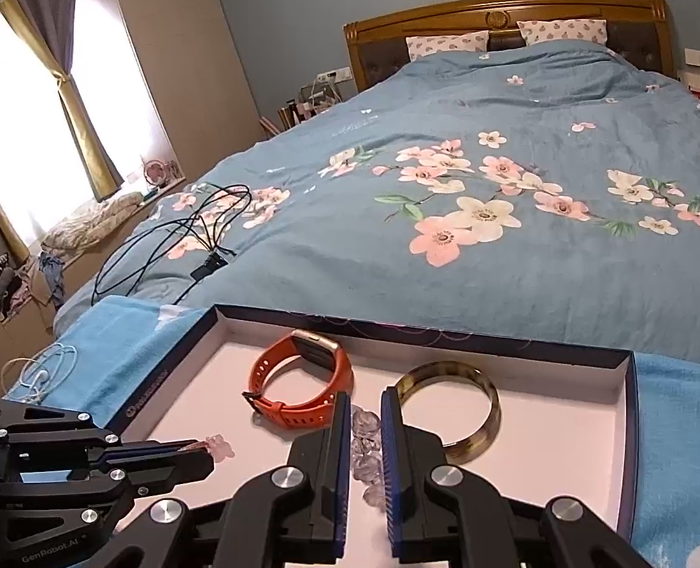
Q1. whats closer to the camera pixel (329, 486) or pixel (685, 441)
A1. pixel (329, 486)

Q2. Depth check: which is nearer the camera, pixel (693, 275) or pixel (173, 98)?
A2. pixel (693, 275)

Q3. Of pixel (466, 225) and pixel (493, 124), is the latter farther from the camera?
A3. yes

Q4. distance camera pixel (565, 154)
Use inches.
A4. 26.3

